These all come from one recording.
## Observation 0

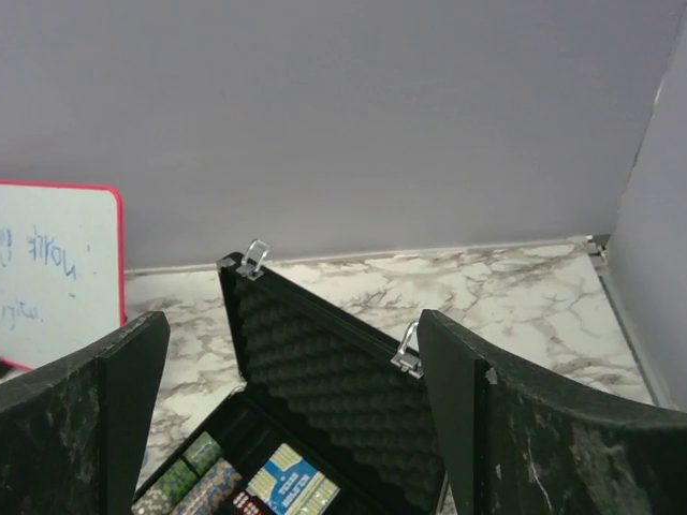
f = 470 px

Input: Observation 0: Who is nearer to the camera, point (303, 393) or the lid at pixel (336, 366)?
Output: lid at pixel (336, 366)
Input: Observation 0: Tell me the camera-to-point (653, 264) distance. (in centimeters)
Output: 64.7
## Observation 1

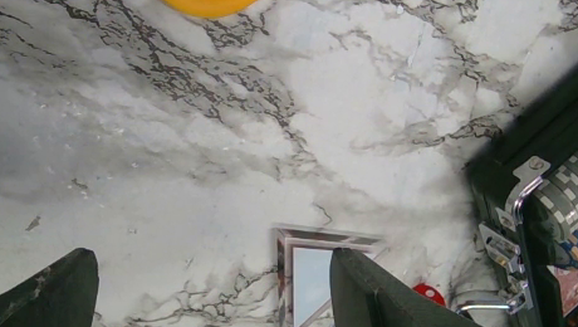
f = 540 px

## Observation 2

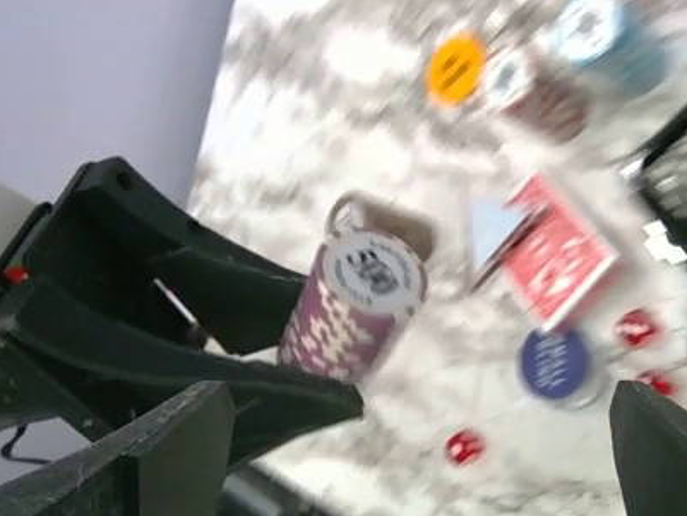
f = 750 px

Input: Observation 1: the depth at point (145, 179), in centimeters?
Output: 18.4
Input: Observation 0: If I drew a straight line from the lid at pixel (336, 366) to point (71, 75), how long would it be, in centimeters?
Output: 53.0
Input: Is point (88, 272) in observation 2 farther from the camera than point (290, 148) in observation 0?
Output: No
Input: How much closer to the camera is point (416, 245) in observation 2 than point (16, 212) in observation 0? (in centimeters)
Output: 14.9
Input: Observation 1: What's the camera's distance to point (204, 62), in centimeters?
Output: 17.5
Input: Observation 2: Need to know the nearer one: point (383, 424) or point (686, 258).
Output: point (686, 258)
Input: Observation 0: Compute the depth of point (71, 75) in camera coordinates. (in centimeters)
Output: 60.8
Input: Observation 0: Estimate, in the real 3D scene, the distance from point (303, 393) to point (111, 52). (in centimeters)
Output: 49.8
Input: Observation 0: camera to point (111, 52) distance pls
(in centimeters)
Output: 58.5
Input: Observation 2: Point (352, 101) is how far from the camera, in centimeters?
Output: 61.3
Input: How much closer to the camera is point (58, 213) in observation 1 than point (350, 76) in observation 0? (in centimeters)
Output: 42.9
